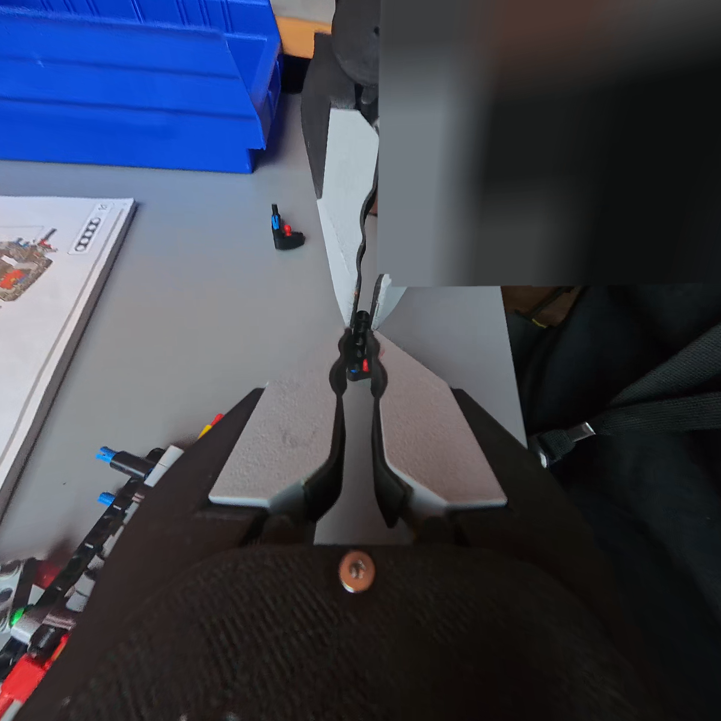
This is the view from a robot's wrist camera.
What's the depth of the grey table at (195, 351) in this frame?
About 7.6 in.
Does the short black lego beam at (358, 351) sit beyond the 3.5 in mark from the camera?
Yes.
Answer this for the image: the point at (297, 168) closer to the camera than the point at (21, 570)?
No.
